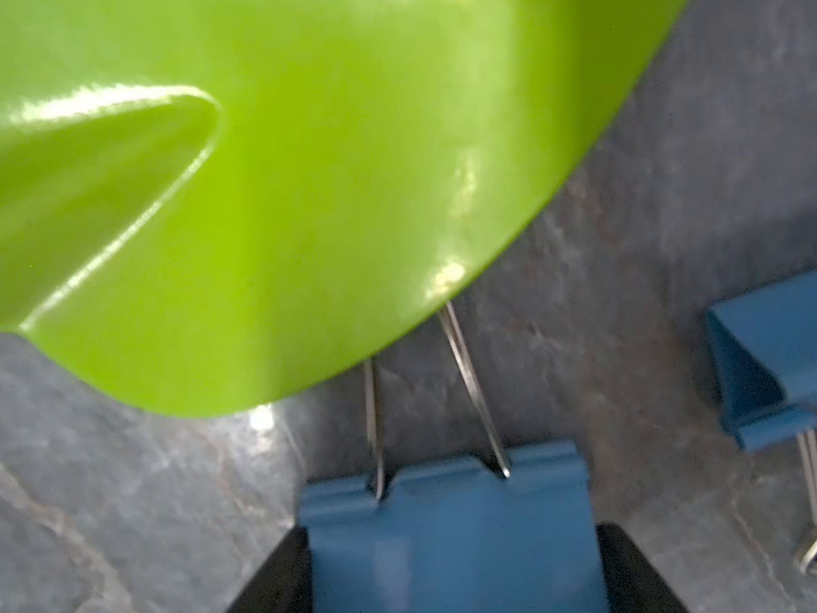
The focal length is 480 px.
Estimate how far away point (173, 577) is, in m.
0.10
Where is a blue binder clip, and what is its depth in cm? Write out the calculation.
Pixel: (454, 552)
Opposite edges: (301, 496), (579, 454)
Apparent span = √((579 - 301)² + (496 - 454)²) = 281 px
Actual span ≈ 5.0 cm
Distance from the camera = focal length · actual span / apparent span = 480 · 5.0 / 281 = 8.5 cm
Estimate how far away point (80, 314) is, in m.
0.07
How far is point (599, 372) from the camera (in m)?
0.09
